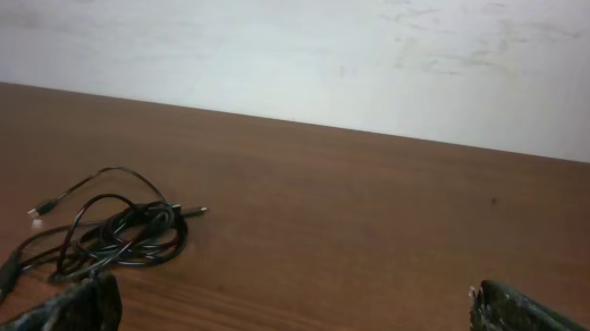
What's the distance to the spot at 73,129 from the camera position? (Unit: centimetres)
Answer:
Approx. 57.6 cm.
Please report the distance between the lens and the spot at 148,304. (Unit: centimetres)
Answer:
Approx. 30.1 cm.
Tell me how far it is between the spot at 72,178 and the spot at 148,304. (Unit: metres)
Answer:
Approx. 0.241 m.
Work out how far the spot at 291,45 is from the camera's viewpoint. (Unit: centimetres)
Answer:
Approx. 58.6 cm.
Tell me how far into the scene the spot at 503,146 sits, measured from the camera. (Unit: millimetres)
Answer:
Approx. 585 mm.
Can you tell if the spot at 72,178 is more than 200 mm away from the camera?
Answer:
Yes.
